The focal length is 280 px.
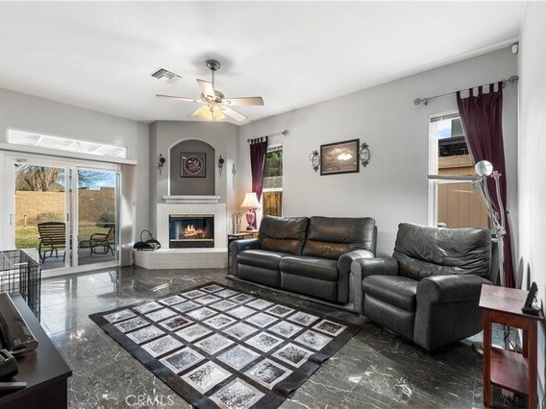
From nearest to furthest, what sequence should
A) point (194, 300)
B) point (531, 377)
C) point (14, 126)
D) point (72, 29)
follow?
point (531, 377), point (72, 29), point (194, 300), point (14, 126)

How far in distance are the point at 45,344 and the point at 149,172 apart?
16.2ft

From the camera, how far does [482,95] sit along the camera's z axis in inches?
122

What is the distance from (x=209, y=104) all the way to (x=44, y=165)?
3165 millimetres

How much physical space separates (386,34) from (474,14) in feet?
2.30

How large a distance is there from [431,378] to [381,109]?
3.23 meters

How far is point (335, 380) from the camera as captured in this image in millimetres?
1952

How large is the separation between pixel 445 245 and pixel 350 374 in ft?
5.44

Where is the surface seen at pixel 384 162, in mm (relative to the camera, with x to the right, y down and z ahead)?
(1533, -577, 3920)

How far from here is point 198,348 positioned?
2.32 meters

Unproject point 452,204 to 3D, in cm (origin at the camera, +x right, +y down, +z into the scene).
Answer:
(217, 0, 346)

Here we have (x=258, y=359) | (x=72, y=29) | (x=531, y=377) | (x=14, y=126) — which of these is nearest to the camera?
(x=531, y=377)

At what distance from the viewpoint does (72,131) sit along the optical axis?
4.64m

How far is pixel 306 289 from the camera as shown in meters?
3.54

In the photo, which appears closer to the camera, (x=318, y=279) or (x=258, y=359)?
(x=258, y=359)

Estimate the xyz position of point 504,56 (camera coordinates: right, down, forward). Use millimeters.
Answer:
(2421, -1556, 3001)

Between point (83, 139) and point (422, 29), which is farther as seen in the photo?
point (83, 139)

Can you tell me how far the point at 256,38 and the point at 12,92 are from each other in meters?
3.85

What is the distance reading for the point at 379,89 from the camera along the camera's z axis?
3.97 m

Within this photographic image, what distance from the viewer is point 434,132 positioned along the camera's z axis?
11.6 ft

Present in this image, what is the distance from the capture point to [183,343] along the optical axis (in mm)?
2397

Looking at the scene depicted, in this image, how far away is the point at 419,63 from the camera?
336cm

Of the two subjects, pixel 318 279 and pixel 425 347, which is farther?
pixel 318 279
